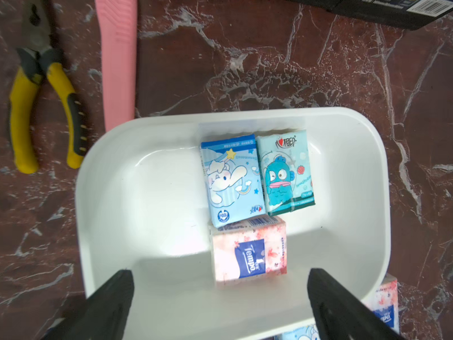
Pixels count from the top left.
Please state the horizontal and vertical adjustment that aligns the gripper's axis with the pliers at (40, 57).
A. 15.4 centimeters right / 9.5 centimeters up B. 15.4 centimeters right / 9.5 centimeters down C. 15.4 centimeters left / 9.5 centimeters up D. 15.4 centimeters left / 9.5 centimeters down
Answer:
C
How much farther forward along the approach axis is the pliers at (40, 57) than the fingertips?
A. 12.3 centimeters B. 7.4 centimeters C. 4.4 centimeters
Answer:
A
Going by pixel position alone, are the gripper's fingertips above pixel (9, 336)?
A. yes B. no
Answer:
A
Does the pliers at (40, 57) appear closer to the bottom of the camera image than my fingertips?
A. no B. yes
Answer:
A
